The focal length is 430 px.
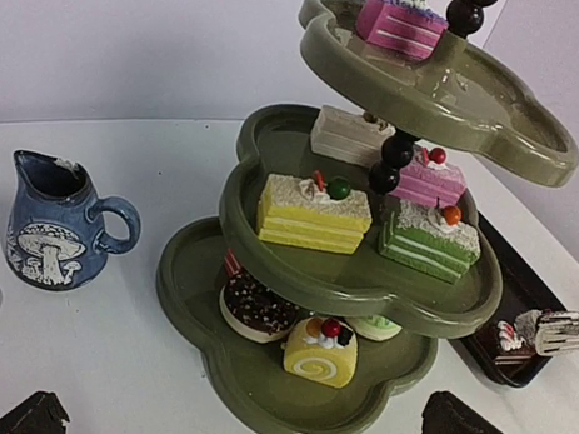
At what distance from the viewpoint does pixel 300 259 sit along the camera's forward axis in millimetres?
255

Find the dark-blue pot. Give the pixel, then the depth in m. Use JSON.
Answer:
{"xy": [58, 223], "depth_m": 0.286}

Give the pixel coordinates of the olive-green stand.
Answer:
[458, 98]

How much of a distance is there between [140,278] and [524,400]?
43.0 centimetres

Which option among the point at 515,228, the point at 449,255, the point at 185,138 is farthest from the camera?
the point at 515,228

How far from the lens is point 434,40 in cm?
26.5

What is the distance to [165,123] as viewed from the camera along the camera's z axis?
562 mm

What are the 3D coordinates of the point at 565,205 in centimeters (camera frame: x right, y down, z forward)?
(58.8, -1.9, 77.9)

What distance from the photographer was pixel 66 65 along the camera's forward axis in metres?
0.458

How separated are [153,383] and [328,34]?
26.4 centimetres

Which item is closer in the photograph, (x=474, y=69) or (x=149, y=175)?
(x=474, y=69)

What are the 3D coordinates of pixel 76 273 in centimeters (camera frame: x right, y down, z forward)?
(-17.2, 4.7, 31.6)

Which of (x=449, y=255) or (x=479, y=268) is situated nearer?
(x=449, y=255)

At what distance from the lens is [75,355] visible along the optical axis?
0.923ft

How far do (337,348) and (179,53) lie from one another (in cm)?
42.4

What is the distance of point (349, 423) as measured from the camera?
312 mm

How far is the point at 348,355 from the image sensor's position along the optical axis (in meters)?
0.323

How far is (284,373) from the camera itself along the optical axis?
0.336 m

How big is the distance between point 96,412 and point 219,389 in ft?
0.305
